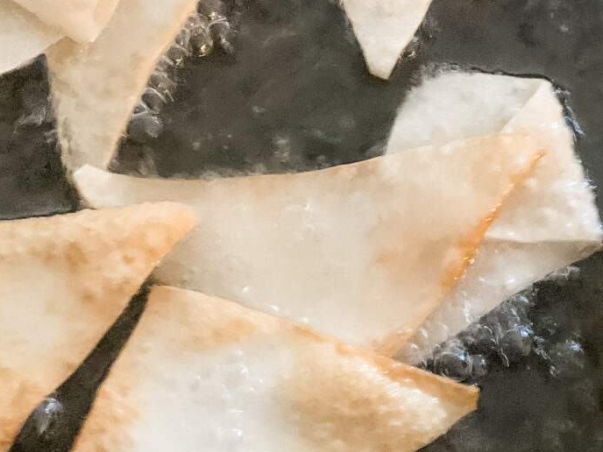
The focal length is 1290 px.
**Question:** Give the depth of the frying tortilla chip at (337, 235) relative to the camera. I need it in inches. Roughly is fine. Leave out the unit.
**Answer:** 14

